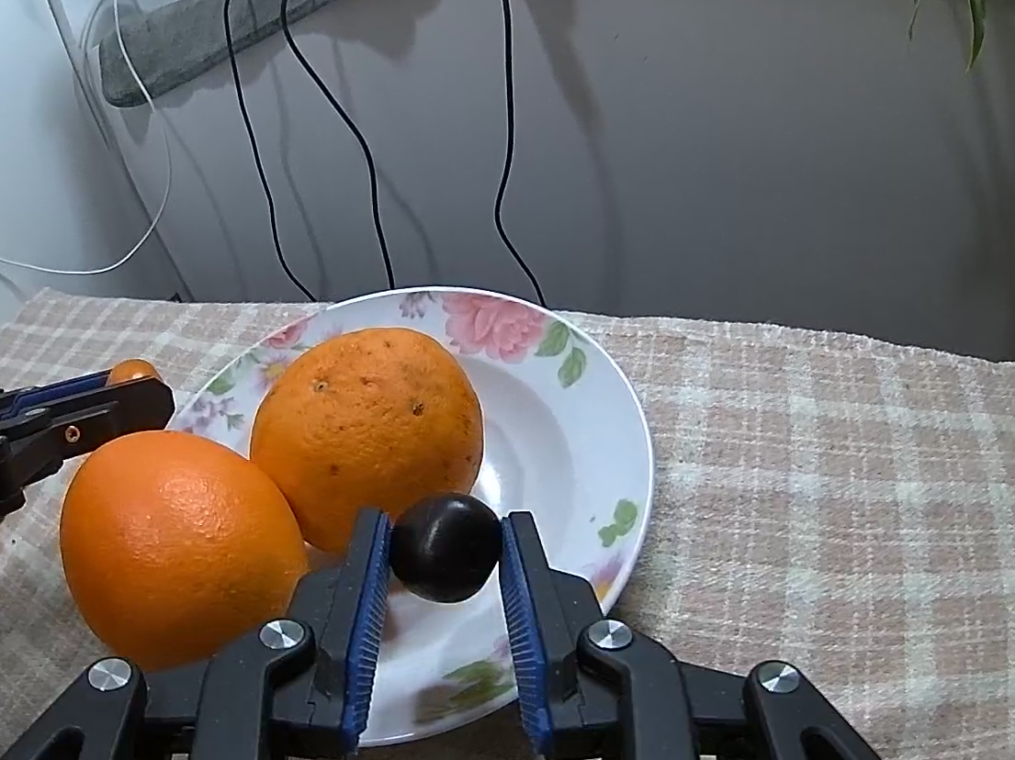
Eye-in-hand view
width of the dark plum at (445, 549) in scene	2 cm
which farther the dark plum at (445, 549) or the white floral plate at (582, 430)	The white floral plate
